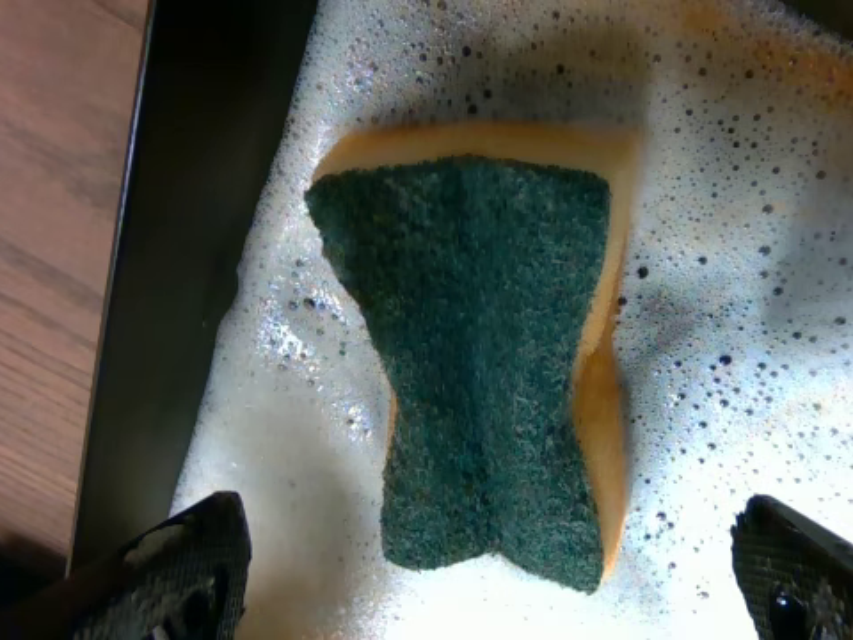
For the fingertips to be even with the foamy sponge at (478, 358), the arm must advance 2.2 centimetres.
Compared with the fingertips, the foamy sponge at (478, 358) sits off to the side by 0.1 centimetres to the left.
